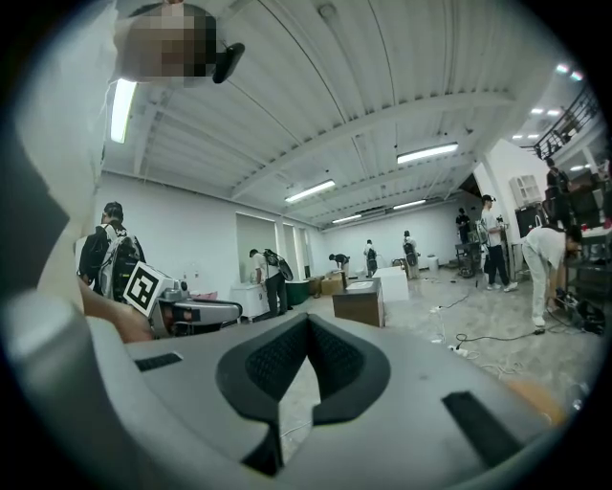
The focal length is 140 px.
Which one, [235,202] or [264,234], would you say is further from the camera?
[264,234]

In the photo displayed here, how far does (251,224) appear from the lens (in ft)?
12.473

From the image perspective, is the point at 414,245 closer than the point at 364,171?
No

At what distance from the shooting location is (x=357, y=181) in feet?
11.967

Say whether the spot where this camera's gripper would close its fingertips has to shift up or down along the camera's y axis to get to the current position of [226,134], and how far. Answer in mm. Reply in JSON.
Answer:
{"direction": "up", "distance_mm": 1505}

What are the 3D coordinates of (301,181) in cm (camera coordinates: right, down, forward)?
(-12.3, -132.6, 330.6)

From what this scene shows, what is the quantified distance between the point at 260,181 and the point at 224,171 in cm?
75.1

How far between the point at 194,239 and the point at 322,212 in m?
4.361

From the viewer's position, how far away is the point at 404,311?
7.132ft

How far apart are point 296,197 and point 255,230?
1.534 meters

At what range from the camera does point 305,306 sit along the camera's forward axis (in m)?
3.704

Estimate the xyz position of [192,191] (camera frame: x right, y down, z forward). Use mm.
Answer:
(-2441, -965, 2542)

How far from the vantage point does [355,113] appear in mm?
1577

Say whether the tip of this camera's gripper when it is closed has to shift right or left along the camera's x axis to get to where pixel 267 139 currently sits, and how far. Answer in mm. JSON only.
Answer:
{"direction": "left", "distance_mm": 596}

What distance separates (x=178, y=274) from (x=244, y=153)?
2.446 metres

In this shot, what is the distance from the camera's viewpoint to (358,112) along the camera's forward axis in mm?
1560

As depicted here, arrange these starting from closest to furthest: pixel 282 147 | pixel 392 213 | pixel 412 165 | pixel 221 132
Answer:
pixel 221 132
pixel 282 147
pixel 412 165
pixel 392 213

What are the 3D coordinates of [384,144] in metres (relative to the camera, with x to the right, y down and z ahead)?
(1.460, -1.723, 2.241)

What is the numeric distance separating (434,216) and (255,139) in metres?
6.618

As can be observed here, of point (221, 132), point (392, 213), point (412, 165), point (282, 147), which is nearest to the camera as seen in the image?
point (221, 132)

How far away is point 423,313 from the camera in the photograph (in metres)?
1.892

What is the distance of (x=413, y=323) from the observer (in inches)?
66.37

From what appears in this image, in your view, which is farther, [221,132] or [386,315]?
[386,315]

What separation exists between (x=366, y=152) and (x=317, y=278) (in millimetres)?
4002

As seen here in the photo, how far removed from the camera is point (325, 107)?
1.487 m

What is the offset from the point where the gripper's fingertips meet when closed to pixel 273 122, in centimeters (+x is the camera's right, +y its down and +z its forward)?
(-44.0, -160.5, 153.3)

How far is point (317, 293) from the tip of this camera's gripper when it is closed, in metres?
4.910
